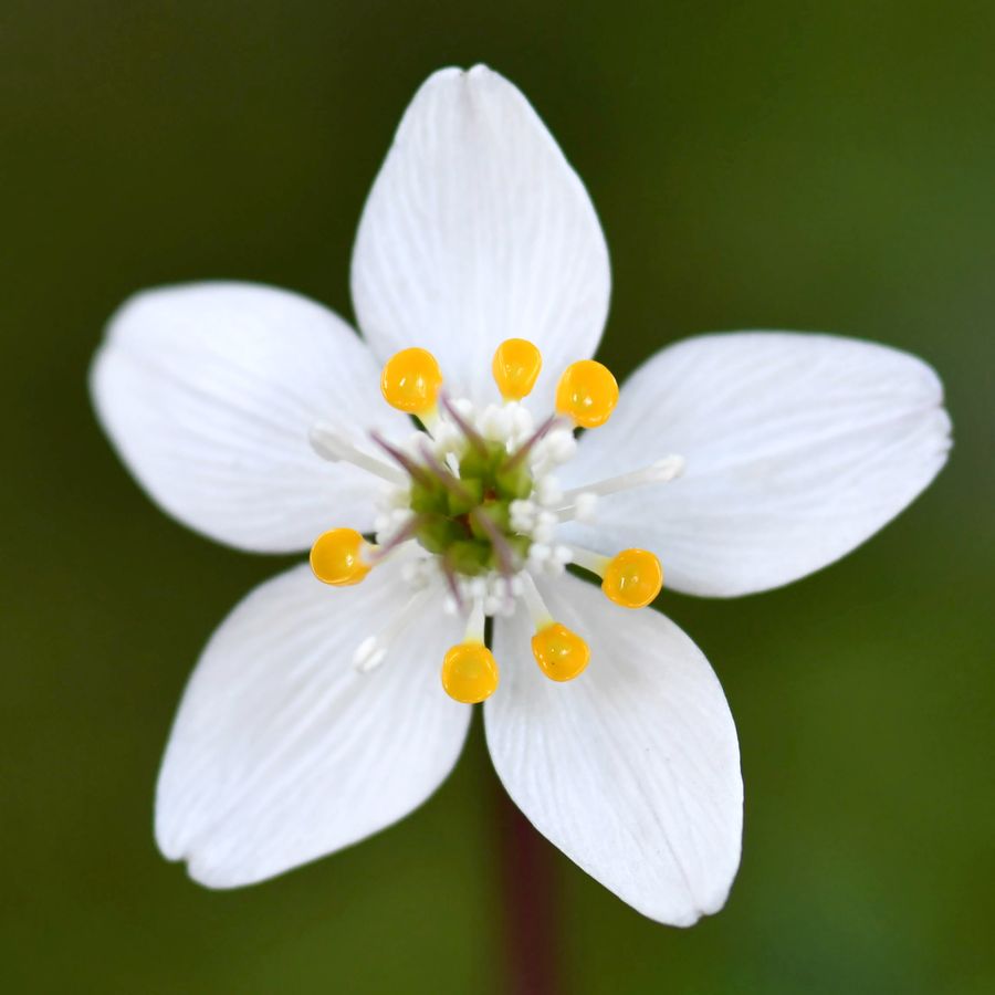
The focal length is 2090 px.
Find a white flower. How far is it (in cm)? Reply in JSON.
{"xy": [642, 478], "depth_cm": 3.4}
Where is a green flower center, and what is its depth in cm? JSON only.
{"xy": [472, 510], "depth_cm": 3.4}
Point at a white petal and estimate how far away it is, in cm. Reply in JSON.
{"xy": [766, 454], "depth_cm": 3.4}
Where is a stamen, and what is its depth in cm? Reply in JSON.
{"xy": [629, 480], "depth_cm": 3.4}
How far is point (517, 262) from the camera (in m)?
0.035
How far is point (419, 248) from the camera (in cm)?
3.5
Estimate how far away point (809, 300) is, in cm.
4.5
